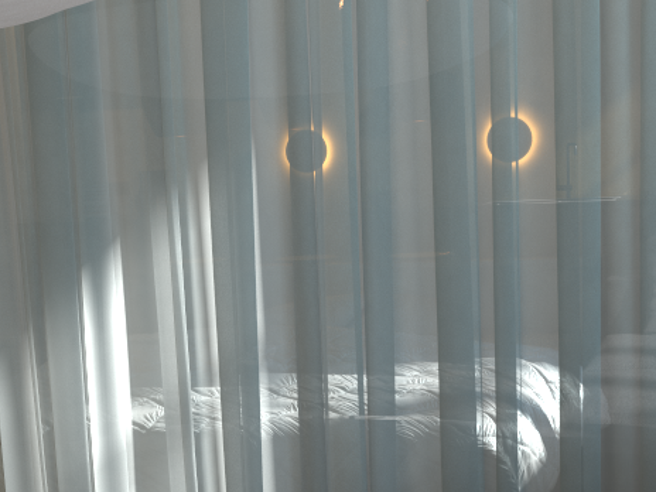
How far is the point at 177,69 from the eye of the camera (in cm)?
279

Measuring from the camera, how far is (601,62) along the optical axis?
2.52 m

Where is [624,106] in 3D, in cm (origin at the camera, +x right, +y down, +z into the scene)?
(58, -27, 251)

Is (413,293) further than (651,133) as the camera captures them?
Yes

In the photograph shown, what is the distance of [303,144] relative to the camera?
271 cm

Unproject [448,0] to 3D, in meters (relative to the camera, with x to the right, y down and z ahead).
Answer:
(0.24, -0.49, 2.60)

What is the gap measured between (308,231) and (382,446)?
495 millimetres

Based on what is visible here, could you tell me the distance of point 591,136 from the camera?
2534 mm

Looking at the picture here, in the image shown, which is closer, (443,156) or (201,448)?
(443,156)

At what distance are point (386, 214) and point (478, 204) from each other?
20 cm

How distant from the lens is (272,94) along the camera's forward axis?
107 inches

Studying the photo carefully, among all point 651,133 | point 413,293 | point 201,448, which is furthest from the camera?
point 201,448

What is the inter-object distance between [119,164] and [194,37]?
1.09 ft

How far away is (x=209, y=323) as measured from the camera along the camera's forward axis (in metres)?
2.81

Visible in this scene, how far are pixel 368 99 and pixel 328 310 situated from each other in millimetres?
455

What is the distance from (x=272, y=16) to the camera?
2713 millimetres

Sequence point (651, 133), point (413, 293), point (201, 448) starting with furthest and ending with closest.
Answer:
1. point (201, 448)
2. point (413, 293)
3. point (651, 133)

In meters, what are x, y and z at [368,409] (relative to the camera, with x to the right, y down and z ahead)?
(0.09, 0.36, 2.72)

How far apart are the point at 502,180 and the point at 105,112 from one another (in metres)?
0.91

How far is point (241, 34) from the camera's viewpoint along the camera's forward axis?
2736 mm

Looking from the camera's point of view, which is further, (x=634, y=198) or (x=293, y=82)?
(x=293, y=82)

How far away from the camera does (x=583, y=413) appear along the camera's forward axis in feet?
8.45

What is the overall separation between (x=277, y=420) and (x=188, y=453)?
0.78 ft
